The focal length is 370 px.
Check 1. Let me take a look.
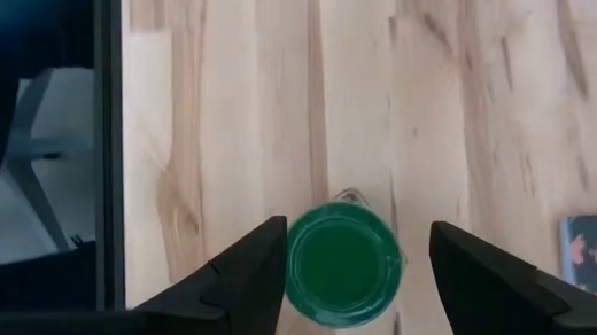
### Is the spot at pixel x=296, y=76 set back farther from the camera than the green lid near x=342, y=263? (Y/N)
Y

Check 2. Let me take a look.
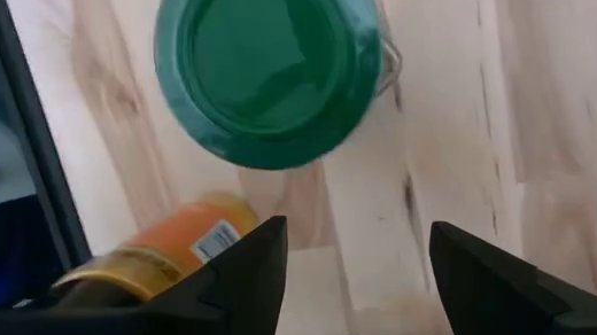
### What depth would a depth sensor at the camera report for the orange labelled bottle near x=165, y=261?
13.2 centimetres

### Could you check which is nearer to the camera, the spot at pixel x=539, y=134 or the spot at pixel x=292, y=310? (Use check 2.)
the spot at pixel x=539, y=134

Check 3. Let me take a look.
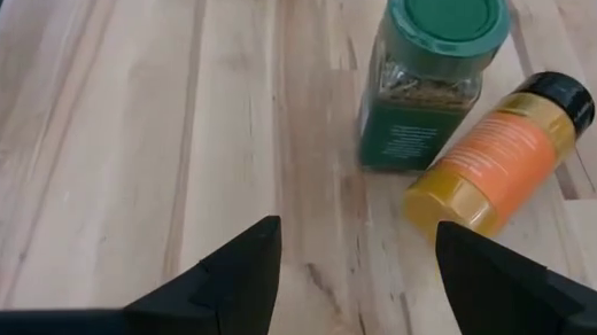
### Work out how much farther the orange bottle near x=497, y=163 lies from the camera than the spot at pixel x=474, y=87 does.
3.1 centimetres

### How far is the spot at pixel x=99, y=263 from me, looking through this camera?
20.2 centimetres

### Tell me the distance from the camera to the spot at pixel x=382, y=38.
14.3 centimetres

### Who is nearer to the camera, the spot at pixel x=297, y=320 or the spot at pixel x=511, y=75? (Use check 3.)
the spot at pixel x=297, y=320

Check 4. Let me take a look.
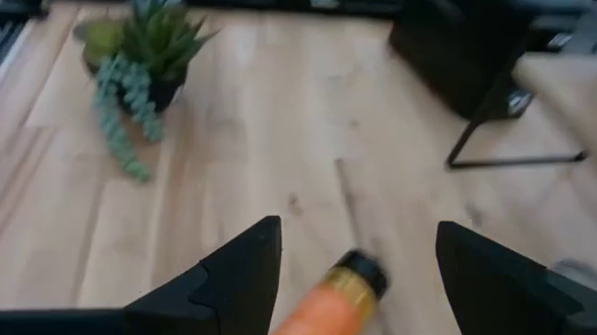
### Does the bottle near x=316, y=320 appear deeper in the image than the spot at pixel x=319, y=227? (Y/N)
N

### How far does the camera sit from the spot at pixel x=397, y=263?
33.0 centimetres

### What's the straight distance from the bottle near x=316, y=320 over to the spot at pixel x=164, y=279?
13.0 centimetres

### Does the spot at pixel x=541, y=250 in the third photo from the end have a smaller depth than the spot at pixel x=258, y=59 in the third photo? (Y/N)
Y

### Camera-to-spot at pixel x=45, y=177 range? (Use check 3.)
22.3 centimetres

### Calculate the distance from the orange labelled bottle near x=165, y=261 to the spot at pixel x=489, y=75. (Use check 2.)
15.2 centimetres

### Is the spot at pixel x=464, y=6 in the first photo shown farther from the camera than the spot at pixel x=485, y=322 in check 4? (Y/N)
Y

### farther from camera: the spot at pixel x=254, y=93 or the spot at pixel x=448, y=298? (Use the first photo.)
the spot at pixel x=254, y=93

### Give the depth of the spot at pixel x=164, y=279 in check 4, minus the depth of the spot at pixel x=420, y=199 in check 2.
12.5 centimetres

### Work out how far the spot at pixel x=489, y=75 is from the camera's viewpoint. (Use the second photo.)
15.9 centimetres

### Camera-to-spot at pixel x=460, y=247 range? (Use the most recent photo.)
8.8 centimetres

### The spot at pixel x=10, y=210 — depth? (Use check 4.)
32.7 centimetres

